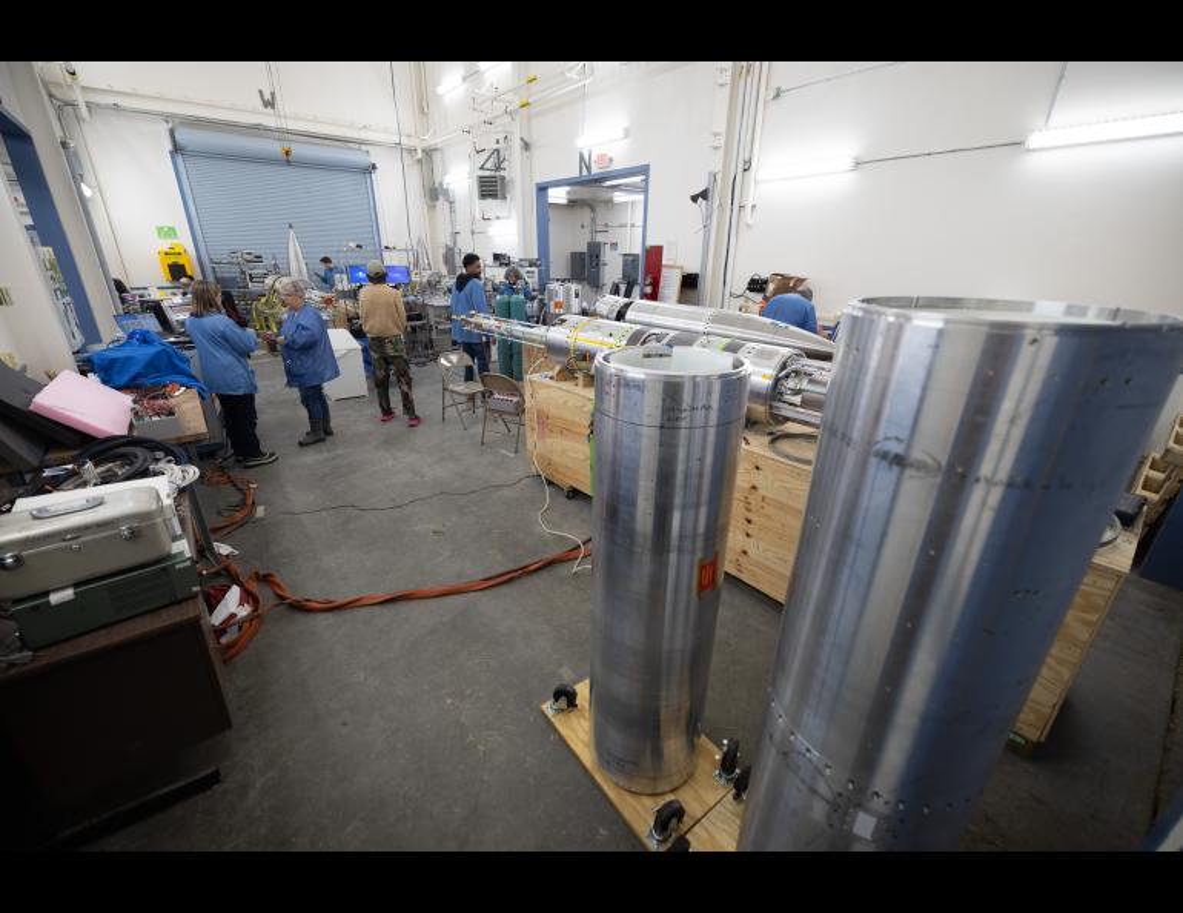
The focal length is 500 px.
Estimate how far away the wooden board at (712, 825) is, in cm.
158.7
